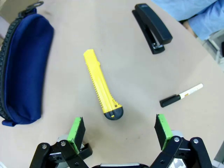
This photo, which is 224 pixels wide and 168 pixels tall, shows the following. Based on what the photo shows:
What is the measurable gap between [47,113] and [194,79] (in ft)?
1.133

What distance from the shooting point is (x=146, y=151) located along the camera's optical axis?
240mm

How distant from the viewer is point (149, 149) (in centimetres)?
24.1

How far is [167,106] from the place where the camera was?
25.5 cm

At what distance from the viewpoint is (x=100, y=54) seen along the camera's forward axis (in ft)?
0.820

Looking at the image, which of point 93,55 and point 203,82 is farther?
point 203,82

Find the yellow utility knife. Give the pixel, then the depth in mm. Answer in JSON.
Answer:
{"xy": [102, 87], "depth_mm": 230}

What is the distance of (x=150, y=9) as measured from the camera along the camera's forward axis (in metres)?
0.239

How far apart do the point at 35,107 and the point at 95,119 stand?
117mm

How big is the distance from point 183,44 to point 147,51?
0.364 ft

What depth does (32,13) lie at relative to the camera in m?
0.174

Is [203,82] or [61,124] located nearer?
[61,124]

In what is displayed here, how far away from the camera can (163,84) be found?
0.259 meters

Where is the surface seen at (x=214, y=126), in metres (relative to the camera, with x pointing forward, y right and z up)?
(0.268, 0.295, -0.112)

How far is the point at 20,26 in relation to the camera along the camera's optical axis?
0.153 meters

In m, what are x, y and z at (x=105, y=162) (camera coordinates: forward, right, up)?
(0.229, -0.013, -0.153)

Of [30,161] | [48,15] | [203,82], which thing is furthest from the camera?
[203,82]

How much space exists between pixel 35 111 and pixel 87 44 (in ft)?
0.547
